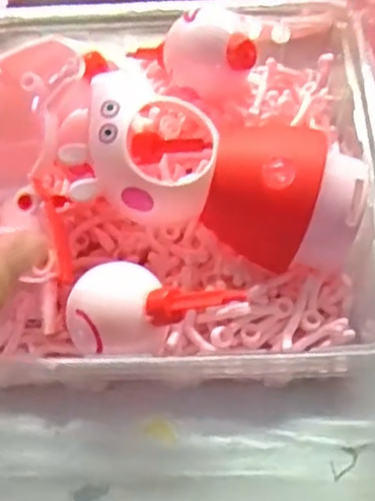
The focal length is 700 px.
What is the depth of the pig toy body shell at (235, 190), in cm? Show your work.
Edges: (59, 147), (349, 250)
Physical size ~ 11.0 cm
Apparent size = sqrt((349 - 59)**2 + (250 - 147)**2) = 308 px
Depth = focal length * physical size / apparent size = 700 * 11.0 / 308 = 25.0 cm
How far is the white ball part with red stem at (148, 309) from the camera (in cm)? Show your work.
Edges: (67, 298), (246, 298)
Physical size ~ 6.0 cm
Apparent size = 246 - 67 = 179 px
Depth = focal length * physical size / apparent size = 700 * 6.0 / 179 = 23.5 cm
